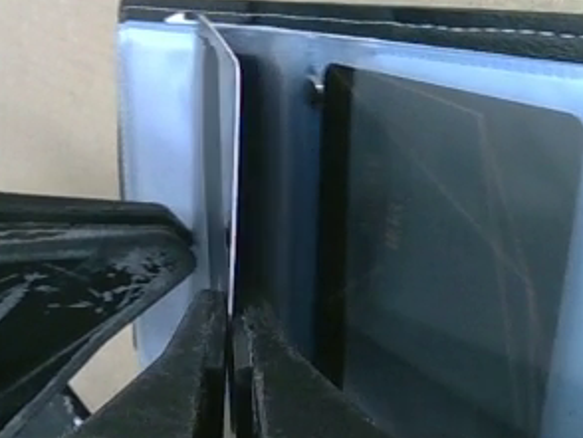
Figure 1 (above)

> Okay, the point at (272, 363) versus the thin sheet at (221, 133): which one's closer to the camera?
point at (272, 363)
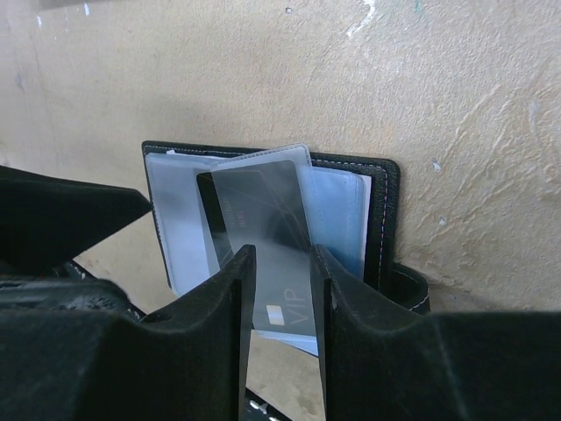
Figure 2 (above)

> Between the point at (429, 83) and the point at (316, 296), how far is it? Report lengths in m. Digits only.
0.079
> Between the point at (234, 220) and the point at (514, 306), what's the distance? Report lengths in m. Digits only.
0.119
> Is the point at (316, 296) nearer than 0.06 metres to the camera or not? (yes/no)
No
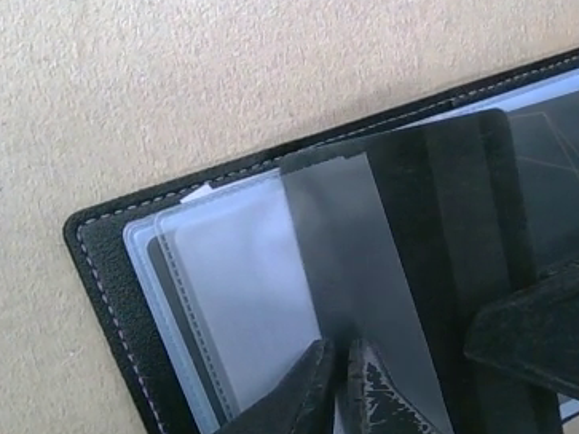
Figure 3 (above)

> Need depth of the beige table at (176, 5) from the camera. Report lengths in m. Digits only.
0.151
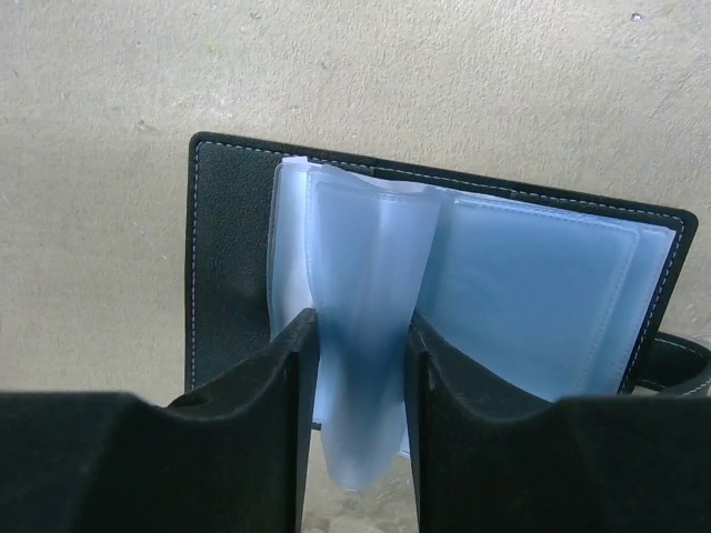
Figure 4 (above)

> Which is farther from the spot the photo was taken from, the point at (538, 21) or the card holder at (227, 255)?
card holder at (227, 255)
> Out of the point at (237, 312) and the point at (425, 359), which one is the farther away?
point at (237, 312)
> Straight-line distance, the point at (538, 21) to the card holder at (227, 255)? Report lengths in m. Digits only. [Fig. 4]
0.119
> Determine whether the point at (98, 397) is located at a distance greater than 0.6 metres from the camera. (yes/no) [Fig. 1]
No
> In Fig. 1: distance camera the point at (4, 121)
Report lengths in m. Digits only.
0.309
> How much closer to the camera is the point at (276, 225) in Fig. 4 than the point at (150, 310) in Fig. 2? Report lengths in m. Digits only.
0.149
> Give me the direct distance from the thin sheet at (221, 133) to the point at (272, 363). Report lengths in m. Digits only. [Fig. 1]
0.068
